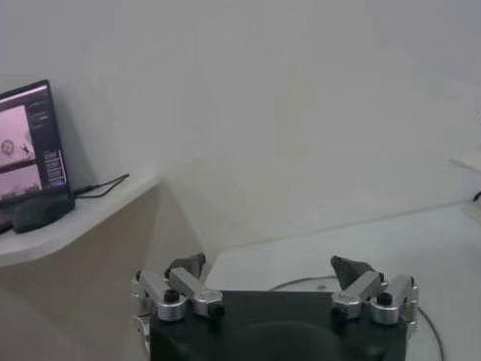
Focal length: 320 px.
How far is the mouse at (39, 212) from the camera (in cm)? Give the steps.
True size ≈ 9.4 cm
Opposite edges: (13, 219), (74, 203)
Apparent size = √((74 - 13)² + (219 - 203)²) = 63 px
Distance = focal length · true size / apparent size = 320 · 9.4 / 63 = 47.7 cm
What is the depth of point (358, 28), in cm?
58.0
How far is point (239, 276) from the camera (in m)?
0.606
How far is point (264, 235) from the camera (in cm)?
70.9
